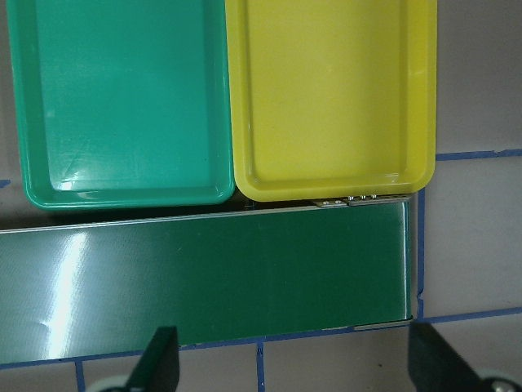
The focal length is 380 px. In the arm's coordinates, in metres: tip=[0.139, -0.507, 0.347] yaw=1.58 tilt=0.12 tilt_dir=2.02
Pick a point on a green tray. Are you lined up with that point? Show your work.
Green tray: pixel (122, 79)
Spot straight below the gripper: (247, 232)
Error right in the image ≈ -0.145 m
Error up in the image ≈ 0.186 m
Image right, in the arm's axes = (cos(yaw), sin(yaw)) = (cos(1.58), sin(1.58)) = (-0.009, 1.000)
Image up, in the arm's axes = (-sin(yaw), cos(yaw)) = (-1.000, -0.009)
Move = error right · image right + error up · image up = -0.145 · (-0.009, 1.000) + 0.186 · (-1.000, -0.009) = (-0.185, -0.147) m
Goal = tip + move = (0.139, -0.507) + (-0.185, -0.147) = (-0.046, -0.654) m
Distance to move = √((-0.185)² + (-0.147)²) = 0.236 m
Lined up (within 0.02 m)? 0.236 ≥ 0.02, so no
